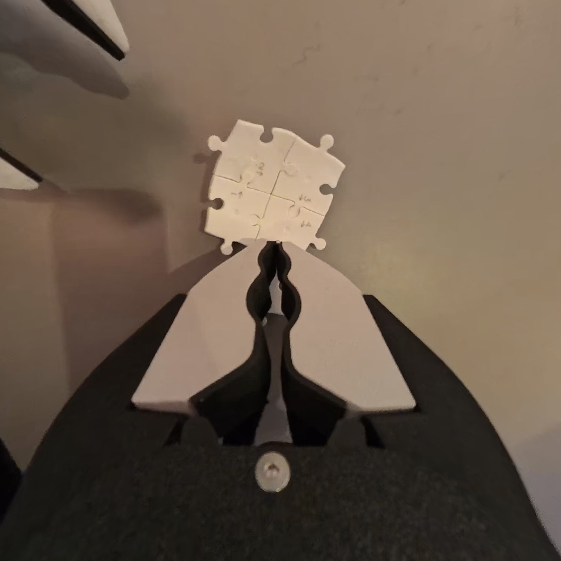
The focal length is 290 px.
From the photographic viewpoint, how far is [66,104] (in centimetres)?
13.3

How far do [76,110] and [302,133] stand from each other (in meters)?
0.108

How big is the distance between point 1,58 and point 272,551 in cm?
20.9

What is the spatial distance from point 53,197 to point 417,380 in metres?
0.170

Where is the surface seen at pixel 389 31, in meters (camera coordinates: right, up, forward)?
(0.053, 0.121, 0.138)

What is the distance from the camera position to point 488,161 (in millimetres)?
147

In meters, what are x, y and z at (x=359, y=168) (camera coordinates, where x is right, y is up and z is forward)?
(0.039, 0.056, 0.145)

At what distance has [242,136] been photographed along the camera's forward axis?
0.432 ft

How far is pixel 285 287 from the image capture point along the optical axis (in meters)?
0.101

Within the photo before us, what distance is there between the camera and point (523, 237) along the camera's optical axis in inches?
6.01

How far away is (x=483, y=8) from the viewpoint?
139mm

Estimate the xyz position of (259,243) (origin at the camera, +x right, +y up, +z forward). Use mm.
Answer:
(-9, 16, 121)

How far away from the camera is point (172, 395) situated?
0.065 m

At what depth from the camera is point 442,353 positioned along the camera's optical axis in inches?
6.20

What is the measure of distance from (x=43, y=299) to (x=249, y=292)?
0.385 ft

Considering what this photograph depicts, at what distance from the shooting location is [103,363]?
0.071 meters

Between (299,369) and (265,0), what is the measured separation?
0.167 m
